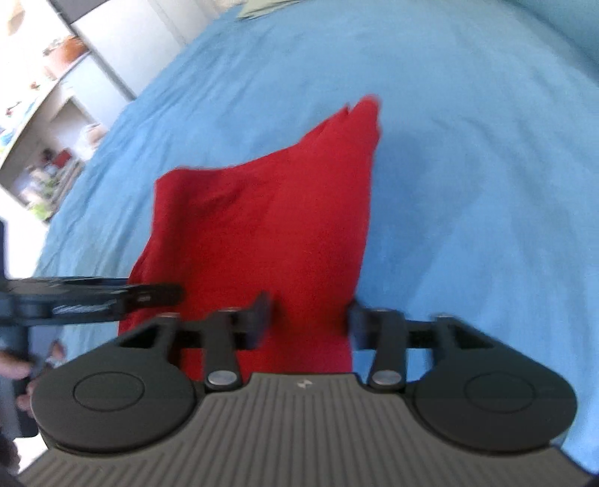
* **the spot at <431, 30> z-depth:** 34.5cm
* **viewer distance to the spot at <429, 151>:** 19.3cm
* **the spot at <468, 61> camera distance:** 25.5cm
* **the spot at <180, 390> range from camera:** 5.1cm
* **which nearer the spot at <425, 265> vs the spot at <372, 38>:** the spot at <425, 265>
